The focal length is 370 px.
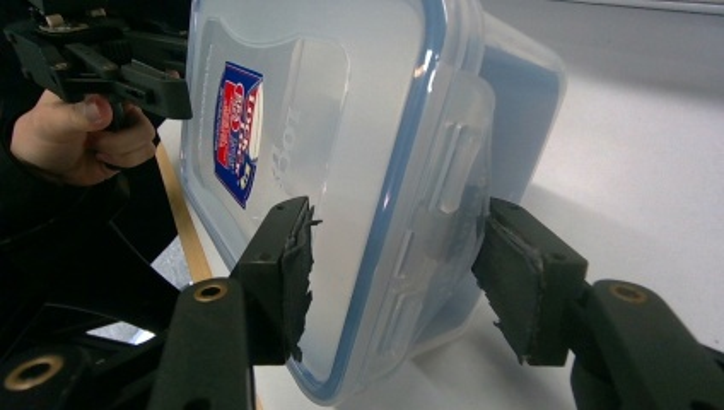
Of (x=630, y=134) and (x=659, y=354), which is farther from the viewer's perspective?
(x=630, y=134)

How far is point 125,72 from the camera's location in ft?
0.677

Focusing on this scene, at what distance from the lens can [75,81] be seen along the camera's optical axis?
205 millimetres

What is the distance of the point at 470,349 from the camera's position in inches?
5.75

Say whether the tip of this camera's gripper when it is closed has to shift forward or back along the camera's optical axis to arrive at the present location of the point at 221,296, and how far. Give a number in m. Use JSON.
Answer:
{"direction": "back", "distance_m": 0.047}

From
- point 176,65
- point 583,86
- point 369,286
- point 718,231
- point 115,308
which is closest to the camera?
point 369,286

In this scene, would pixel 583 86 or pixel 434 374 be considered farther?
pixel 583 86

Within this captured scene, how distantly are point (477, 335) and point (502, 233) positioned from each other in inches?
3.15

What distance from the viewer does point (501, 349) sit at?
0.459 feet

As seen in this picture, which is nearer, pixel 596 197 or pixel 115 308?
pixel 596 197

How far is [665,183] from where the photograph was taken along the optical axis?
0.138 metres

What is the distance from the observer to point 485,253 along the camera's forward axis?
90 millimetres

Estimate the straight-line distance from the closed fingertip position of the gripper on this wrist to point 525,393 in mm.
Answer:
79

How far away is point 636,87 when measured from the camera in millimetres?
161

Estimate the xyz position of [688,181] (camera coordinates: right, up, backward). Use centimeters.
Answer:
(11.9, 0.8, -13.4)

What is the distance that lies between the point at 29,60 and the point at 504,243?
282mm

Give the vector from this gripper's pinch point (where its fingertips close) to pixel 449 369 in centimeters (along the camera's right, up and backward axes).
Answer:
(2.6, -5.9, -3.4)

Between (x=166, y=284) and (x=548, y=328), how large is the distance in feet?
1.788

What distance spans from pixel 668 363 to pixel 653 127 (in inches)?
5.36

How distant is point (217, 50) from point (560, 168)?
181mm

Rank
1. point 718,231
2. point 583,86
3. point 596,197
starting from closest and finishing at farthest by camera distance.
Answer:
1. point 718,231
2. point 596,197
3. point 583,86

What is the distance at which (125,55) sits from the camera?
25.1 centimetres

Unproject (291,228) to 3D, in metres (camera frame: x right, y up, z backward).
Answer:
(-0.015, -0.005, -0.081)

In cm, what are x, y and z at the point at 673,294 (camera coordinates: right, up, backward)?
(10.3, -3.0, -12.1)

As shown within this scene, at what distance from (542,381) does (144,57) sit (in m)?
0.297

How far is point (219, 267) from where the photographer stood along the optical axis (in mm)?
254

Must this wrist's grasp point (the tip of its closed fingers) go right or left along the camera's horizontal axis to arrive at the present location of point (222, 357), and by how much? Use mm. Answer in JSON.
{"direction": "left", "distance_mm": 28}
